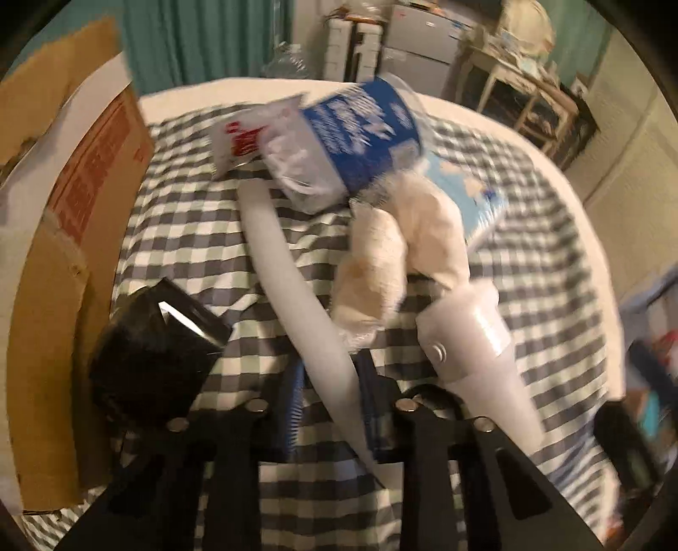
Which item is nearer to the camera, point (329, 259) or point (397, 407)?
point (397, 407)

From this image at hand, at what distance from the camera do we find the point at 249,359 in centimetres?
11.7

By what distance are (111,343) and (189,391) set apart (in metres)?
0.04

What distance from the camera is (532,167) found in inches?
7.73

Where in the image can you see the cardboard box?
[64, 262]

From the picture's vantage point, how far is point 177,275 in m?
0.13

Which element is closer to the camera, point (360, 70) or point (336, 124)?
point (336, 124)

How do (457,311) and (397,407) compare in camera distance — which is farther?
(457,311)

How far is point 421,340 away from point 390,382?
0.106 feet

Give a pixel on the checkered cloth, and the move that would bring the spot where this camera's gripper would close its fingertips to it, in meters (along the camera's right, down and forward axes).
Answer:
(178,237), offset (-0.091, -0.067, 0.008)

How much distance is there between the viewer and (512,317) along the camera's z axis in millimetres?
136

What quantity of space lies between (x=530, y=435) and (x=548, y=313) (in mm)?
96

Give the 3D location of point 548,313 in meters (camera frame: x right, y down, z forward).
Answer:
(0.158, 0.017, 0.137)

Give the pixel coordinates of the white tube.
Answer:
(296, 288)

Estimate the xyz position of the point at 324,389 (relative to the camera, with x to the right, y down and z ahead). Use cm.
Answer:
(-0.1, 4.2, 10.6)

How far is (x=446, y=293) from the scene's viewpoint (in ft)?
0.36

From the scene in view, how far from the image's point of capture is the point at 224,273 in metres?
0.13

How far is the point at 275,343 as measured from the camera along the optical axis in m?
0.12

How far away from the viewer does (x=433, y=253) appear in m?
0.11

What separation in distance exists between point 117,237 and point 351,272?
152 mm
